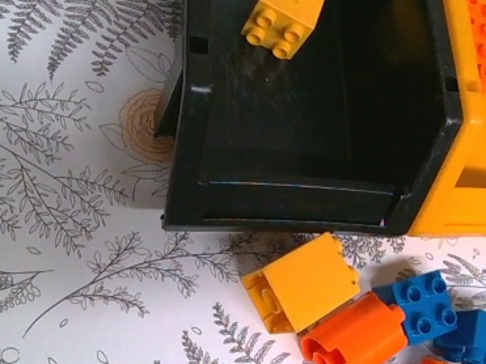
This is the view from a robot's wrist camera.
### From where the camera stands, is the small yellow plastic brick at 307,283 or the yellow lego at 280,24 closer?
the small yellow plastic brick

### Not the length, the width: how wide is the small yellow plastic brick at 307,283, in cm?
about 3.1 centimeters

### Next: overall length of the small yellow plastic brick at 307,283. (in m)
about 0.048 meters

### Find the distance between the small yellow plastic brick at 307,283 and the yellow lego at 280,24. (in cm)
about 13.4 centimeters

